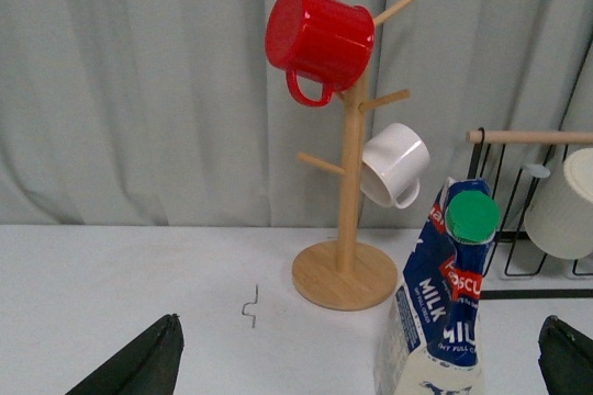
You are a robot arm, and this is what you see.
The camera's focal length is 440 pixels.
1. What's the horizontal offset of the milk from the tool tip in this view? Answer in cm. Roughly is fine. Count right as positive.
+7
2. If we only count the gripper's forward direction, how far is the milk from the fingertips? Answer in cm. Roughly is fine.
14
